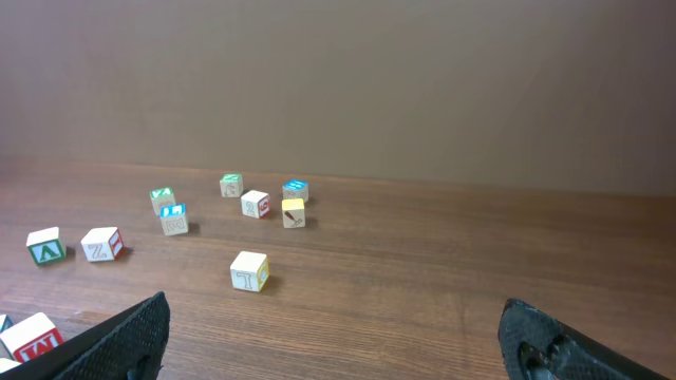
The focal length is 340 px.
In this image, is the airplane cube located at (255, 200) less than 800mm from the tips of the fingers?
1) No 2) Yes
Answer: 2
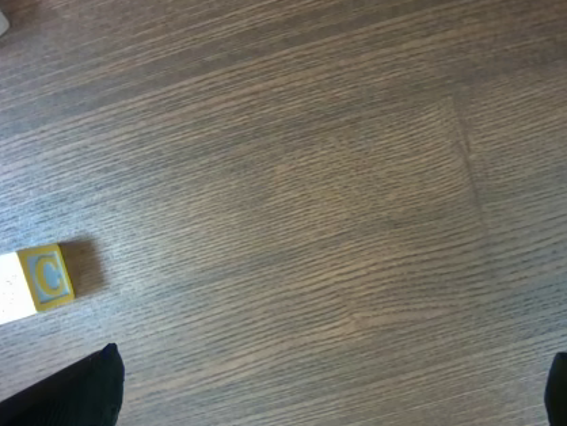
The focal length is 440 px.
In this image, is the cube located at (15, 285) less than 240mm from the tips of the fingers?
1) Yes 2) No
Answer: 1
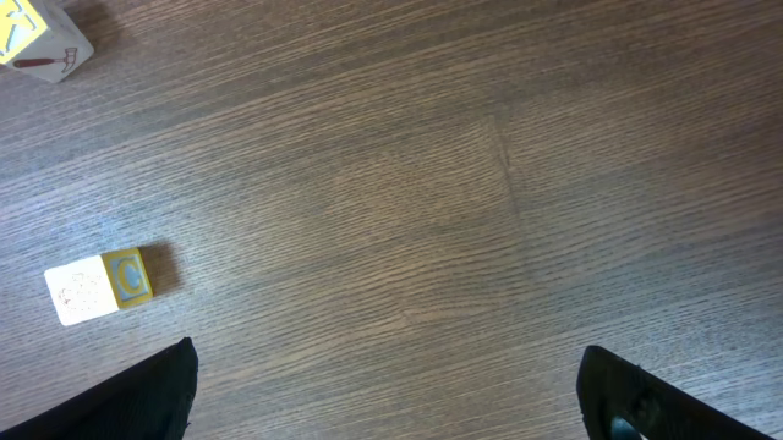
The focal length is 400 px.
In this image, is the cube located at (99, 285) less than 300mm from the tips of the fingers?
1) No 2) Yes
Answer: 2
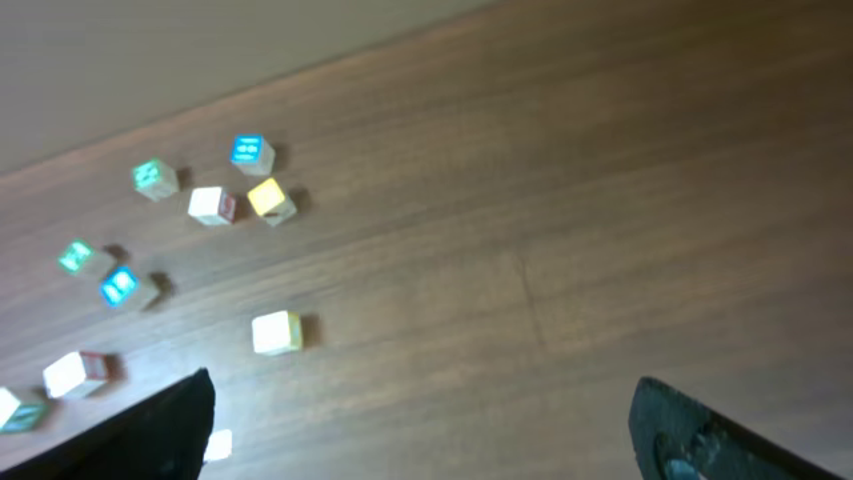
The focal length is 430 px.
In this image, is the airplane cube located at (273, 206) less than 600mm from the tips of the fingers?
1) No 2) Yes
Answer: 2
